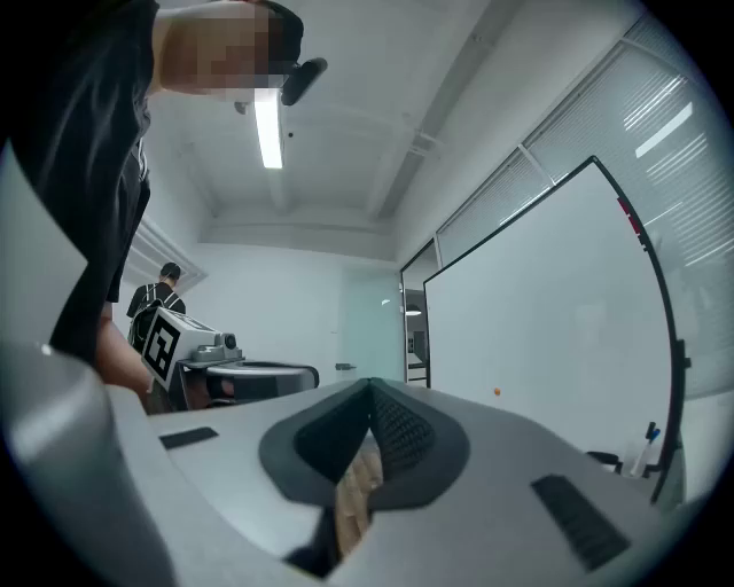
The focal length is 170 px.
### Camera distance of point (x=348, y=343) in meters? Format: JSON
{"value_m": 2.19}

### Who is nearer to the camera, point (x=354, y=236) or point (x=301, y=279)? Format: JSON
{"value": "point (x=301, y=279)"}

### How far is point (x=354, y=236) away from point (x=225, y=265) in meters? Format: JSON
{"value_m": 2.16}

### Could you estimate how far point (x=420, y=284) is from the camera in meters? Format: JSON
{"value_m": 2.68}

